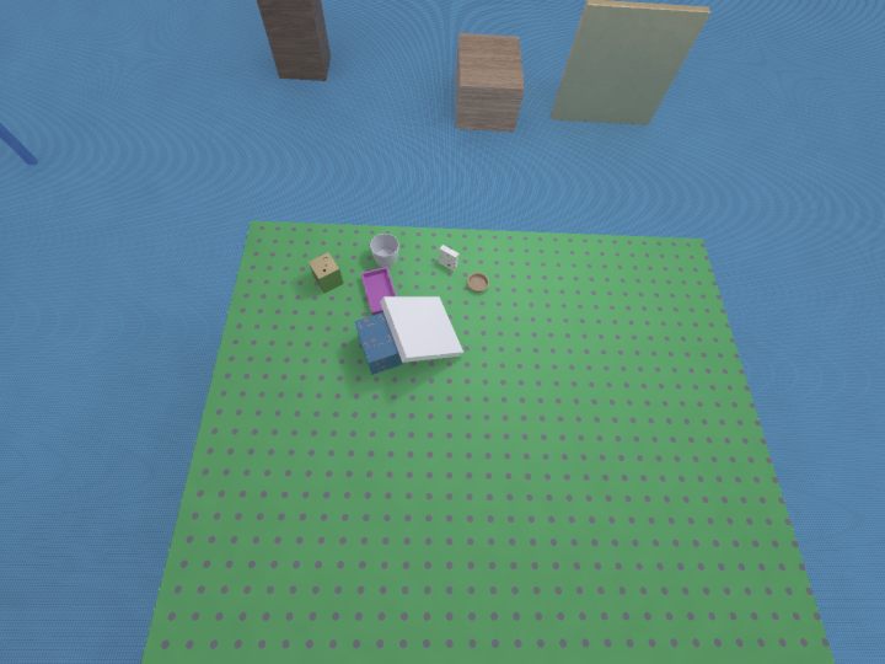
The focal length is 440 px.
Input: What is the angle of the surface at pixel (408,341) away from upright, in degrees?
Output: 61°
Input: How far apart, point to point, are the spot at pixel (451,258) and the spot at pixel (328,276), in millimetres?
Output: 322 mm
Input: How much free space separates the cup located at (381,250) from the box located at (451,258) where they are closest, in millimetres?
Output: 108 mm
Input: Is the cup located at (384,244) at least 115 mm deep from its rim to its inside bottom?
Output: No
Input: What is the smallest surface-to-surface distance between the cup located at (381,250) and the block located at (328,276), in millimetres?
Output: 100 mm
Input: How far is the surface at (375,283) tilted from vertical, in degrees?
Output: 90°
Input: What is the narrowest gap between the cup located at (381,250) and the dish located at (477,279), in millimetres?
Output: 199 mm
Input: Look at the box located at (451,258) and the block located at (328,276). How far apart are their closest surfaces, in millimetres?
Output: 264 mm
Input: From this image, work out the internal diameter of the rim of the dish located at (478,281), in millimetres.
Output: 52 mm
